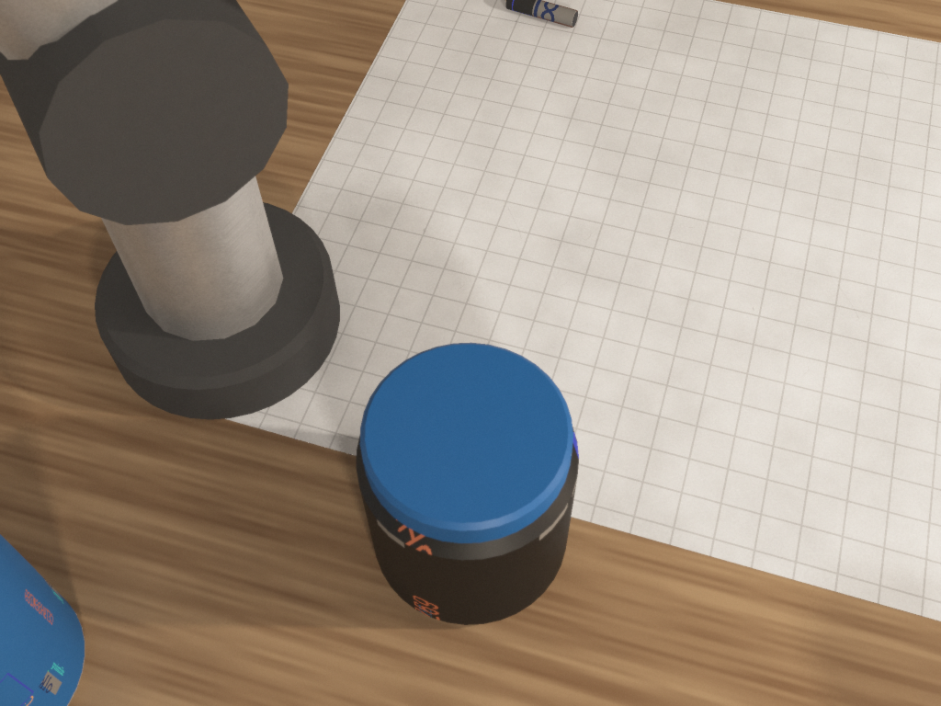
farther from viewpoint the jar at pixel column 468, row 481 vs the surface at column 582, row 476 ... the surface at column 582, row 476
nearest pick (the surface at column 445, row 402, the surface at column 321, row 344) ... the surface at column 445, row 402
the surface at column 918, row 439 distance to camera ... 47.6 cm
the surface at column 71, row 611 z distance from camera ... 42.3 cm
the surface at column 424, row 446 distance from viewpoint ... 36.9 cm
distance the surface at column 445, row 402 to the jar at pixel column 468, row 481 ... 3.3 cm
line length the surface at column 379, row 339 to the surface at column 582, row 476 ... 12.1 cm
